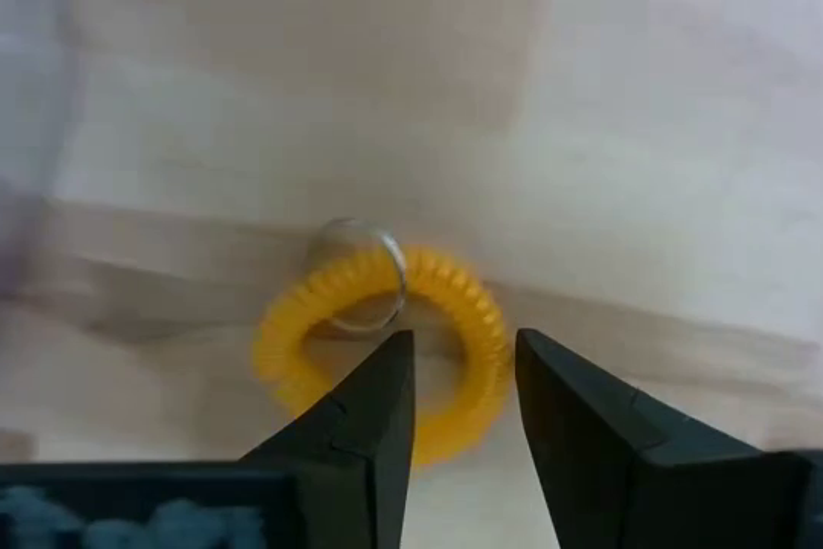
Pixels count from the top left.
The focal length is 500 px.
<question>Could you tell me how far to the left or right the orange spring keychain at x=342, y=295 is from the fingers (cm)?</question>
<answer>left by 2.9 cm</answer>
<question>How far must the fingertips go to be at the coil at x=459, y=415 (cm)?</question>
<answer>1.5 cm</answer>
